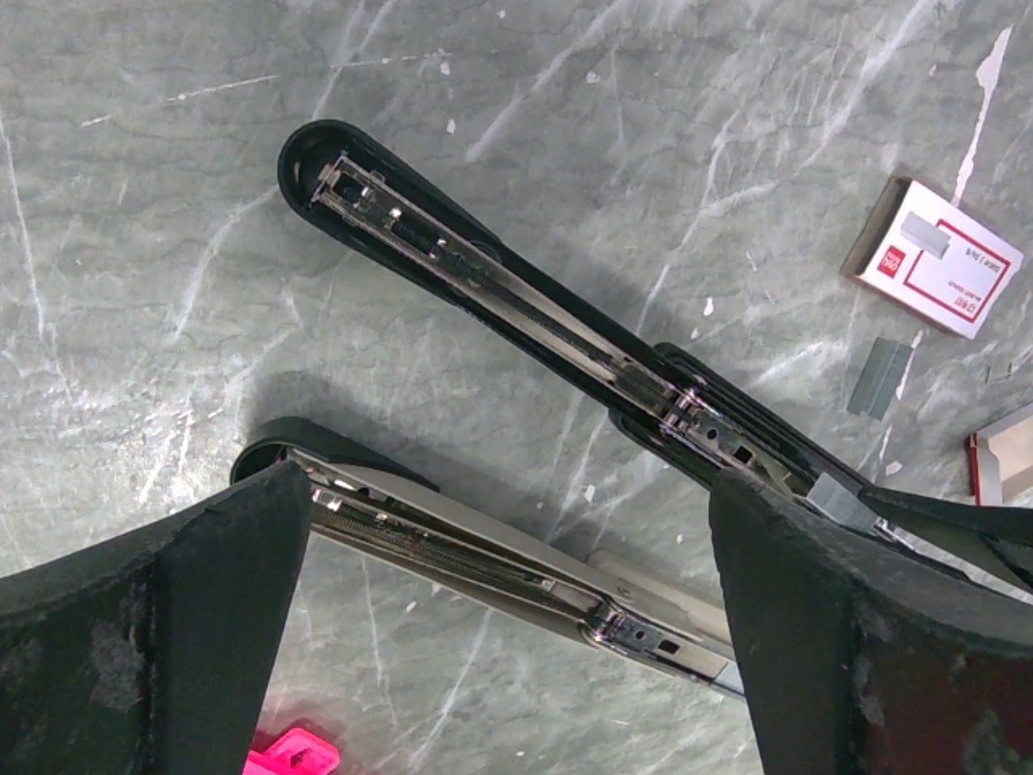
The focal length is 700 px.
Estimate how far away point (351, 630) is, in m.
0.260
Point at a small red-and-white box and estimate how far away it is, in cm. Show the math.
Location: (928, 257)
Opposite edges: (906, 305), (961, 212)
Span in pixels = √((961 - 906)² + (305 - 212)²) = 108 px
Real span ≈ 3.9 cm
Distance = focal length · real span / span in pixels = 700 · 3.9 / 108 = 25.3 cm
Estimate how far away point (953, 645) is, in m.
0.062
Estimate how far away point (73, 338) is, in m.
0.200
